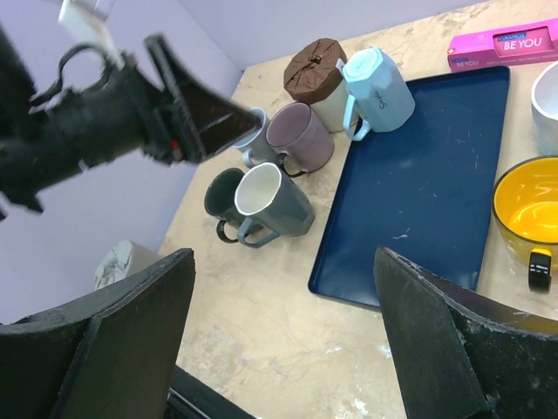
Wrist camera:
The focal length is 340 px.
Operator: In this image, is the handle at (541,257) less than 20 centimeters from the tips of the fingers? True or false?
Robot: false
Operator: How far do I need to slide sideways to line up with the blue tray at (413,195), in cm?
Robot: From here, 17.5 centimeters right.
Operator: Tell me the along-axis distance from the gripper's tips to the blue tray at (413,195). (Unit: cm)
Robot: I'd say 23.6 centimeters.
